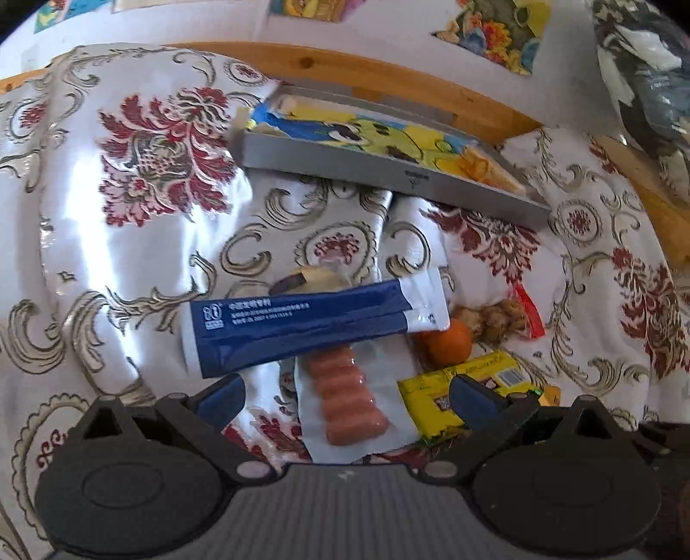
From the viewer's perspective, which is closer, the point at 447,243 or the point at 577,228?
the point at 447,243

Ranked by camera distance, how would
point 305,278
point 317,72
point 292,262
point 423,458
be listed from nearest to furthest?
point 423,458, point 305,278, point 292,262, point 317,72

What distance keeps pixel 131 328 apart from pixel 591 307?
1.394ft

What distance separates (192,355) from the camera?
16.6 cm

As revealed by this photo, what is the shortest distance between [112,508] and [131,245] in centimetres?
20.1

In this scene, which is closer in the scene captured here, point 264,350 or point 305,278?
point 264,350

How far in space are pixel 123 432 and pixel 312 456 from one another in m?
0.12

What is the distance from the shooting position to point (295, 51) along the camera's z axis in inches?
14.68

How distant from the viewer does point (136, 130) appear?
21.2 cm

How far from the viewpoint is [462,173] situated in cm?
39.6

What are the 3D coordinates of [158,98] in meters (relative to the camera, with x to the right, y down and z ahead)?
(-0.190, -0.202, 0.233)

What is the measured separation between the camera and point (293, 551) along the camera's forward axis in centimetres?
3.8

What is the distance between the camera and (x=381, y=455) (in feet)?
0.56

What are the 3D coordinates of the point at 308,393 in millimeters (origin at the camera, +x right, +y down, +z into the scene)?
(-24, 57, 188)

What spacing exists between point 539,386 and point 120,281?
30.2cm

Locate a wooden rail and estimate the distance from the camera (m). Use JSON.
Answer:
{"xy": [388, 73], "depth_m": 0.414}

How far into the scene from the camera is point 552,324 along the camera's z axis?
286 millimetres

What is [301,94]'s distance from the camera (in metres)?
0.42
